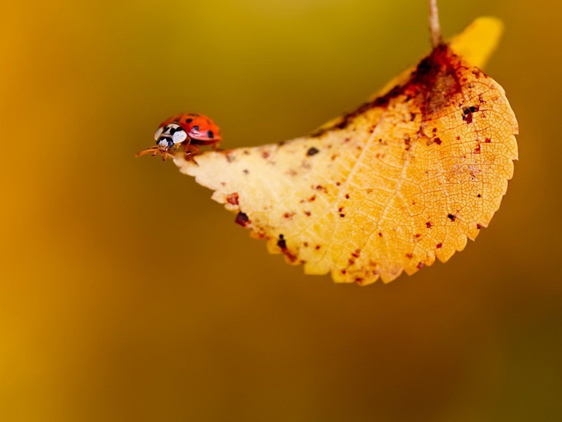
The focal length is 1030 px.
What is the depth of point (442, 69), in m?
0.098
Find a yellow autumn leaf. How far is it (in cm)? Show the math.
Position in the image: (381, 165)
Edge pixels: (263, 238), (502, 91)
Apparent size = √((502 − 263)² + (238 − 91)²) = 281 px
Actual size ≈ 2.6 cm
Distance from the camera = focal length × actual size ÷ apparent size = 1030 × 2.6 ÷ 281 = 9.5 cm
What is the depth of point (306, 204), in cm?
9.6
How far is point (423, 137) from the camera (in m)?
0.096
